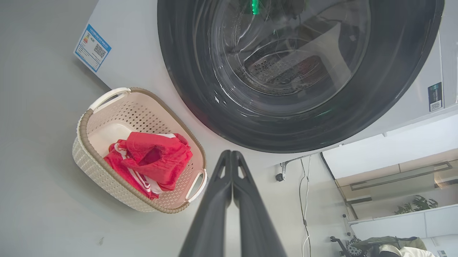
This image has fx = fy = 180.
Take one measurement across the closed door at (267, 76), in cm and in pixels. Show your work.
True size ~ 48.0 cm
Edge pixels: (170, 76), (416, 76)
Size in the image = 416 - 170 = 246 px
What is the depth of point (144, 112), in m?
0.470
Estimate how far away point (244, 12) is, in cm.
35.8
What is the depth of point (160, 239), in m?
0.500
